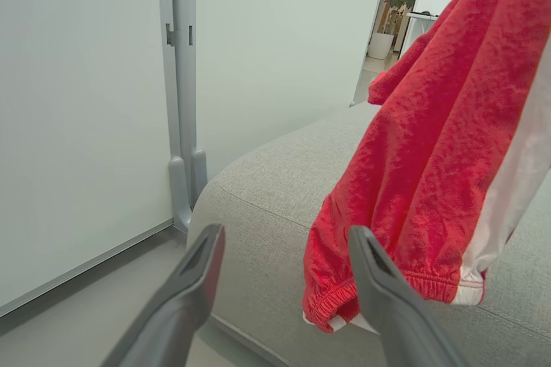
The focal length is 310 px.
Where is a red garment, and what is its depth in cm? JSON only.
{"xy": [428, 158], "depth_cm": 21.0}
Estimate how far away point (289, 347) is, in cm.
43.0
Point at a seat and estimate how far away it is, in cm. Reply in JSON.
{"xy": [265, 190], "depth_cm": 42.1}
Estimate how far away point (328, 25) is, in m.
1.01
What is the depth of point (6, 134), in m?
0.42
